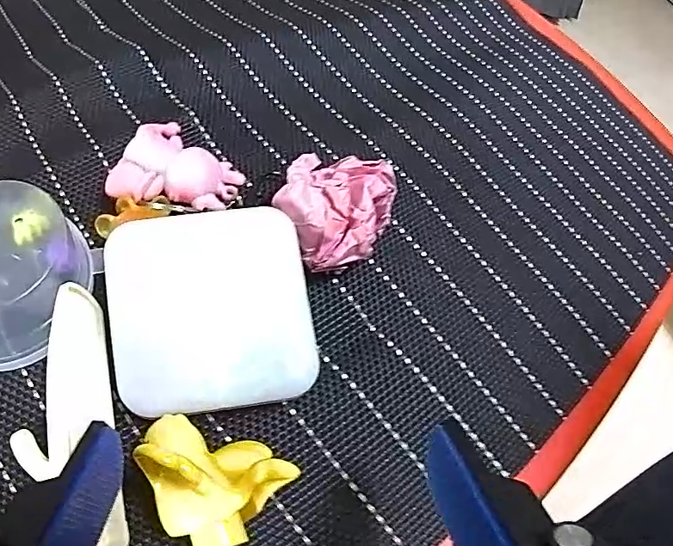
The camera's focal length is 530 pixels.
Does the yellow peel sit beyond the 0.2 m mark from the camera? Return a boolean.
False

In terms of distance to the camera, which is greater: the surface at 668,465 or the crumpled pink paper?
The surface at 668,465.

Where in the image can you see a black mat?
442,63

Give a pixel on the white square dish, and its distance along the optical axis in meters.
210,312, 0.14 m

